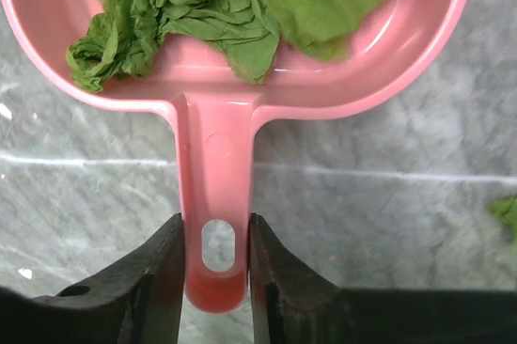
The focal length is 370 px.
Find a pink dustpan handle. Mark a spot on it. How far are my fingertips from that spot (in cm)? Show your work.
Where the fingertips would meet: pixel (217, 224), depth ≈ 14.9 cm
Pink dustpan handle: pixel (214, 132), depth ≈ 12.8 cm
Forward = object depth - fingertip depth = 12.8 - 14.9 = -2.1 cm
Right of the fingertips ≈ 0.0 cm
Down from the fingertips ≈ -3.4 cm
Total distance = √(forward² + right² + down²) = √((-2.1)² + 0.0² + (-3.4)²) = 4.0 cm
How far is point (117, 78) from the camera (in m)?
0.133
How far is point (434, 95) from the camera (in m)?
0.138
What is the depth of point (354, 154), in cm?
15.4
